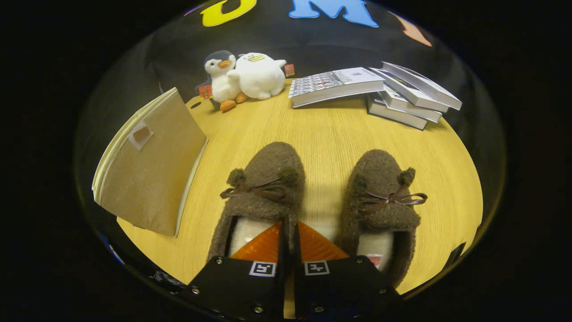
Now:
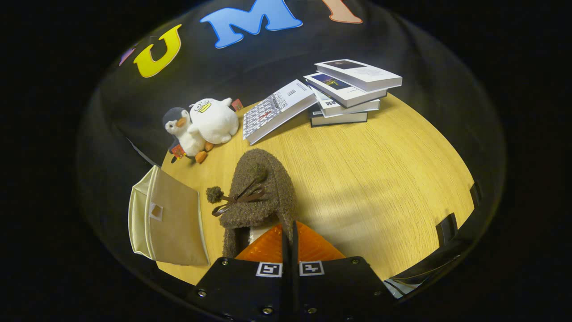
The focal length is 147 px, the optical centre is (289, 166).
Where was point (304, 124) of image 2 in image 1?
[359, 109]
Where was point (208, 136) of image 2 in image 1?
[247, 86]
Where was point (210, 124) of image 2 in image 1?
[255, 73]
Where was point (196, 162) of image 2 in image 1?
[219, 109]
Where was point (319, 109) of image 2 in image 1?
[382, 98]
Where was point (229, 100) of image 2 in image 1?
[284, 62]
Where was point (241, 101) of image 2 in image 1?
[295, 68]
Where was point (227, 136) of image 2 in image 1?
[267, 94]
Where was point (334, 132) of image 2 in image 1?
[393, 126]
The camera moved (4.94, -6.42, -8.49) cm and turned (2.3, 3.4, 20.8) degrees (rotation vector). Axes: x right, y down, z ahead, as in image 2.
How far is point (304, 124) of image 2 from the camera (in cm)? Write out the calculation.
In image 1: (359, 109)
Lens distortion: too large to triangulate
Depth by eye ≈ 40.7 cm
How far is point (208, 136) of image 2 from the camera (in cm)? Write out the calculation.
In image 1: (247, 86)
Lens distortion: too large to triangulate
Depth by eye ≈ 42.9 cm
